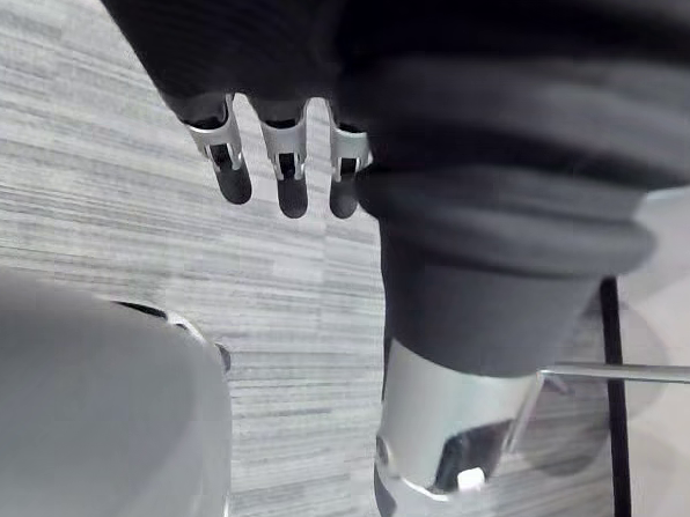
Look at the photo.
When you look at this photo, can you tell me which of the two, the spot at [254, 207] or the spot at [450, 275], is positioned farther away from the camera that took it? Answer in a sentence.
The spot at [254, 207] is the more distant one.
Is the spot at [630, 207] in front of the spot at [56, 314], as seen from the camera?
Yes.
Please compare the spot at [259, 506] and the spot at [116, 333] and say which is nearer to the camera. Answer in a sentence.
It looks like the spot at [116, 333] is nearer.
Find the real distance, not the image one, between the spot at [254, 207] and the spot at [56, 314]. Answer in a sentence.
That's roughly 47.9 cm.
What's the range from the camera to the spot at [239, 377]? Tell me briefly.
Somewhere near 58.2 cm.
